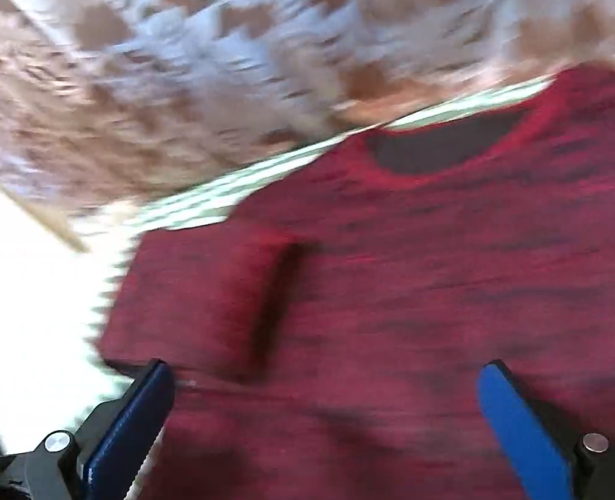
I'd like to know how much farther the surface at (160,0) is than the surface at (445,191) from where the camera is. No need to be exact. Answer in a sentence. In this image, the surface at (160,0) is behind the surface at (445,191) by roughly 68 mm.
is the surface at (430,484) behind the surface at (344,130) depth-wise Nope
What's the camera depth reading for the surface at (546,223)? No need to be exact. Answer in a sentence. The surface at (546,223) sits 146 mm from the camera.
